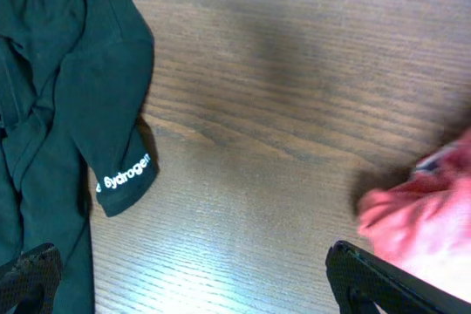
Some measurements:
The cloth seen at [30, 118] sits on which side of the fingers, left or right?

Confirmed: left.

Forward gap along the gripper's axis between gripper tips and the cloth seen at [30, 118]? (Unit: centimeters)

Estimated 19cm.

